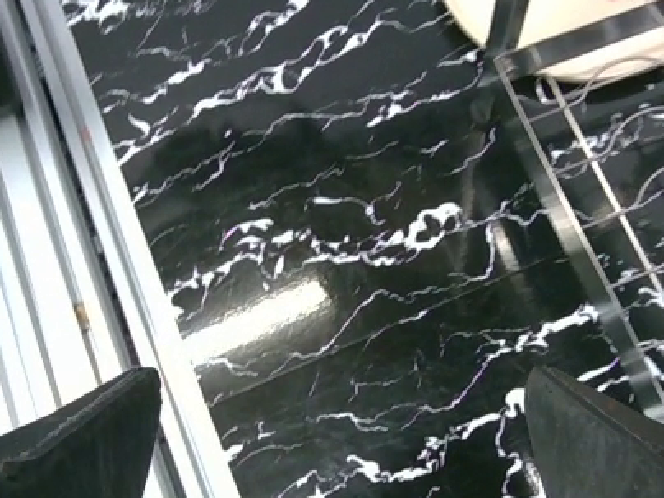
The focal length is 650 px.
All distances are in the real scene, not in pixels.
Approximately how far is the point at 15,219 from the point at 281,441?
25.2 cm

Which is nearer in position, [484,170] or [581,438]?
[581,438]

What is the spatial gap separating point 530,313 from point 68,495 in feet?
1.13

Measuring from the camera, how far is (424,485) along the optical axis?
0.37 meters

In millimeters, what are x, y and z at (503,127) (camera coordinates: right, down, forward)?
(119, -83, 448)

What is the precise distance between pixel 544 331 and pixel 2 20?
1.584ft

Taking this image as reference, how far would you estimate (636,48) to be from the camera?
0.45 metres

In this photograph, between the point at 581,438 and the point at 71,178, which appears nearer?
the point at 581,438

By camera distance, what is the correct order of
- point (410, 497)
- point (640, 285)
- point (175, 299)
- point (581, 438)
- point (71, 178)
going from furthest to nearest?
point (71, 178)
point (175, 299)
point (640, 285)
point (410, 497)
point (581, 438)

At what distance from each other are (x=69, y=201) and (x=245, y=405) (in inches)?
7.91

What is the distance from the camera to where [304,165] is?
1.503ft

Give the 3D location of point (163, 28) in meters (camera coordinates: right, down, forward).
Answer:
(-0.131, -0.170, 0.516)

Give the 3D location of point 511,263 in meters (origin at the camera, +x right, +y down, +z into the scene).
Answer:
(0.117, 0.010, 0.415)

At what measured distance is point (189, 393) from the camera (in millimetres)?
407

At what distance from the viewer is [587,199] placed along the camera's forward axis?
0.42 meters

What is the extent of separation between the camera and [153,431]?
0.477ft

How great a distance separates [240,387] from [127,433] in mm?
283

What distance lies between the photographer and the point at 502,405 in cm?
38.2

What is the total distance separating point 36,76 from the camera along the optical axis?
20.33 inches

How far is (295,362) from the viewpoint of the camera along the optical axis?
1.334ft

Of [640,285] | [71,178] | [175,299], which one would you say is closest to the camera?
[640,285]

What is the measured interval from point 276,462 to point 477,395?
0.424ft

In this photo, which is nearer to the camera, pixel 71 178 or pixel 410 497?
pixel 410 497
